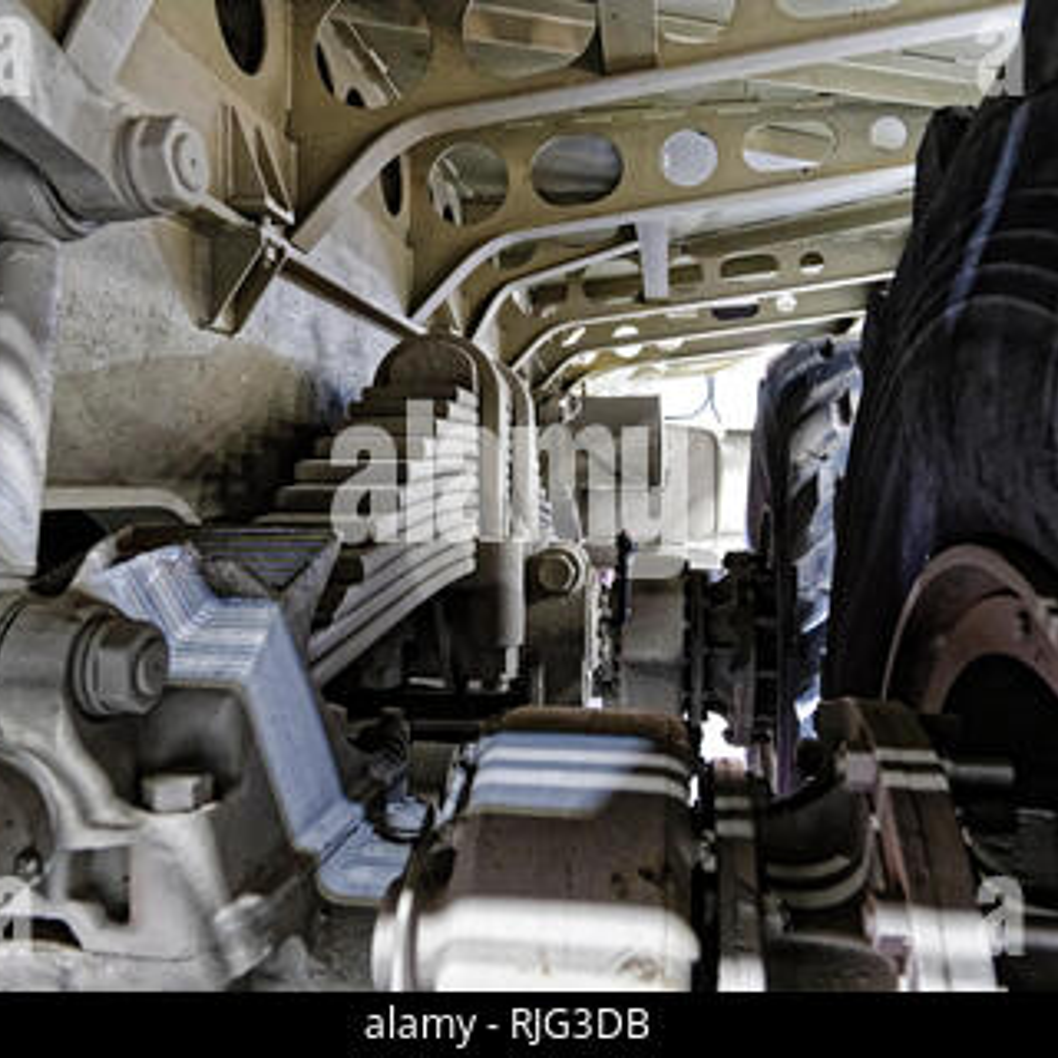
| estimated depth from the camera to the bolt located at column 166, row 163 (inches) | 29.3 |
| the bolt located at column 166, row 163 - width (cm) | 6.1 |
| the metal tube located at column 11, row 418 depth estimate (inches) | 31.0 |
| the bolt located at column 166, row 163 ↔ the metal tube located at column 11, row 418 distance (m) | 0.229 |
